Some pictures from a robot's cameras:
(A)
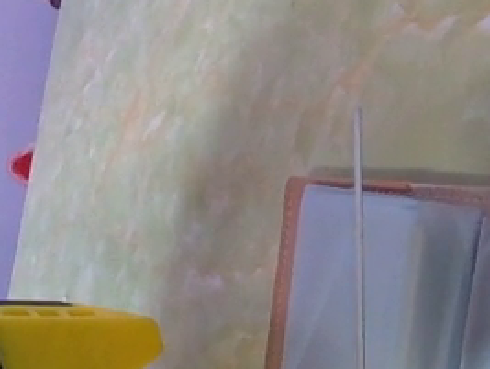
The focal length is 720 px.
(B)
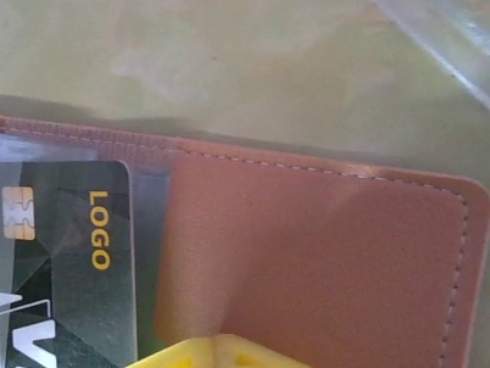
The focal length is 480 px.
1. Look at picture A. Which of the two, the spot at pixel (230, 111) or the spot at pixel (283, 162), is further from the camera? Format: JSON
{"estimate": "spot at pixel (230, 111)"}
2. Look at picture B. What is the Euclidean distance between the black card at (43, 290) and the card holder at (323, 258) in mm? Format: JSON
{"estimate_mm": 62}
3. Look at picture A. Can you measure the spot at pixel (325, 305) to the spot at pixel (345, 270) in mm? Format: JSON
{"estimate_mm": 13}
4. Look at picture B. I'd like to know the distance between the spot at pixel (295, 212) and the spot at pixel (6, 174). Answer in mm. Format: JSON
{"estimate_mm": 67}
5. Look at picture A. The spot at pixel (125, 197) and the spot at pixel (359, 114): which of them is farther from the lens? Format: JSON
{"estimate": "spot at pixel (125, 197)"}
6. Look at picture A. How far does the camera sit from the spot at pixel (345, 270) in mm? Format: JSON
{"estimate_mm": 180}
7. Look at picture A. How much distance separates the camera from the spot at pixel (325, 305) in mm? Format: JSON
{"estimate_mm": 187}
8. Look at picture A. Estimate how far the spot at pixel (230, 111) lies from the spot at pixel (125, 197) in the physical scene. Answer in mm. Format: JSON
{"estimate_mm": 121}
